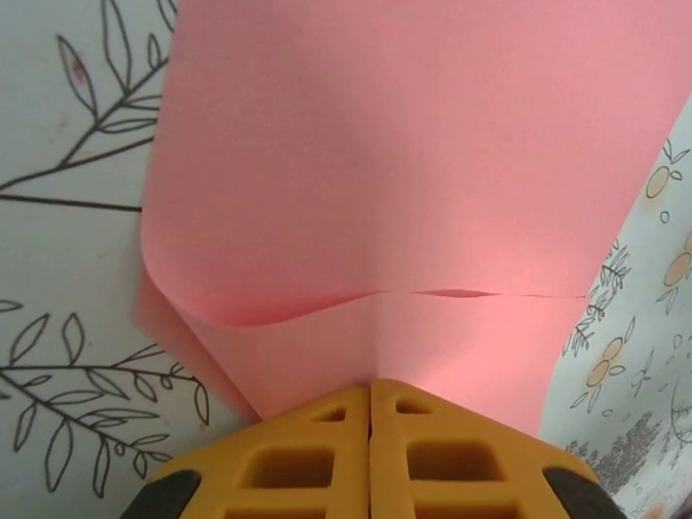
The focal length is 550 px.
To point straight at the pink paper at pixel (433,74), the robot's hand shifts in its camera picture up.
Measured left/right from the fingertips, the pink paper at pixel (433,74) sits 0.8 cm right.
